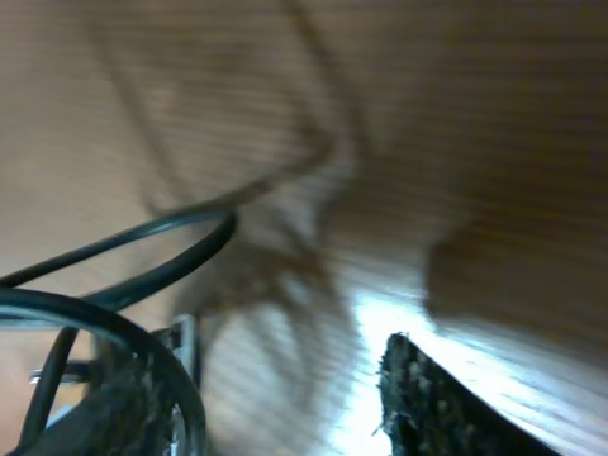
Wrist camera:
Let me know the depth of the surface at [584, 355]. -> 9.6 centimetres.
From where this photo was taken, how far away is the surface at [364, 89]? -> 10.7 centimetres.
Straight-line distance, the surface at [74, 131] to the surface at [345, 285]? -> 13.5 centimetres.
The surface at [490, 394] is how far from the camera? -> 10.7 centimetres.
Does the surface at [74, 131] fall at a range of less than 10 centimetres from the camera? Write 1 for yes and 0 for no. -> 0
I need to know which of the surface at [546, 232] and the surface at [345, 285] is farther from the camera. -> The surface at [345, 285].
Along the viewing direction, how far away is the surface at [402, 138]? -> 10.5 centimetres.
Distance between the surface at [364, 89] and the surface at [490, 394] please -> 8.4 centimetres.
